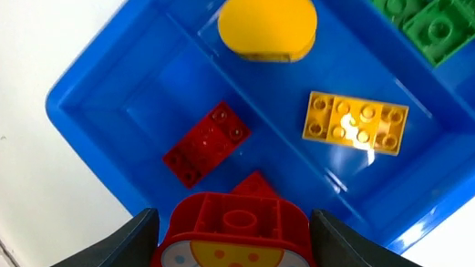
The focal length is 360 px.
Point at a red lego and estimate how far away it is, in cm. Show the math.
Pixel: (220, 132)
Edges: (175, 174), (237, 116)
Span in the image = √((237 − 175)² + (174 − 116)²) = 85 px
Physical span ≈ 6.2 cm
Depth = focal length × physical span ÷ span in the image = 360 × 6.2 ÷ 85 = 26.3 cm
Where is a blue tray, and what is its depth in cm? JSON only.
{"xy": [155, 71], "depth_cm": 26.3}
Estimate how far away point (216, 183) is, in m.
0.273
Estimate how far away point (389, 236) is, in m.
0.186
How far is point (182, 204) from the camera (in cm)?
14.7
